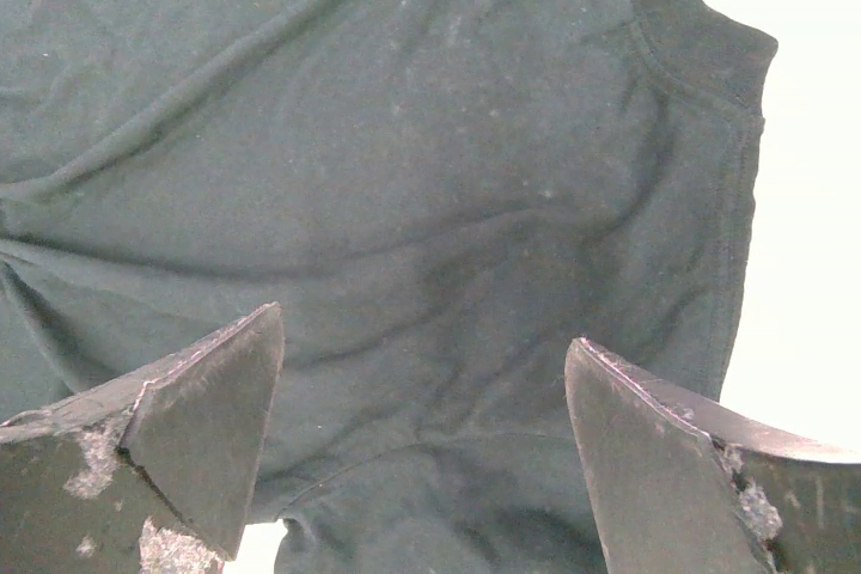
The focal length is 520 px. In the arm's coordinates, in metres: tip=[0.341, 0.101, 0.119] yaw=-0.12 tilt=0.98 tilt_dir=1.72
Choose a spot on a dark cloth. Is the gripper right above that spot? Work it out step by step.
Dark cloth: pixel (396, 179)
Spot straight below the gripper: (501, 333)
Error right in the image: about -0.055 m
Error up in the image: about 0.078 m
Image right, in the arm's axes = (cos(yaw), sin(yaw)) = (cos(-0.12), sin(-0.12)) = (0.993, -0.120)
Image up, in the arm's axes = (-sin(yaw), cos(yaw)) = (0.120, 0.993)
Move = error right * image right + error up * image up = -0.055 * (0.993, -0.120) + 0.078 * (0.120, 0.993) = (-0.045, 0.084) m
New position = tip + move = (0.341, 0.101) + (-0.045, 0.084) = (0.296, 0.185) m
Length of the move = sqrt((-0.045)^2 + 0.084^2) = 0.095 m
Lined up (within 0.02 m)? 0.095 >= 0.02, so no
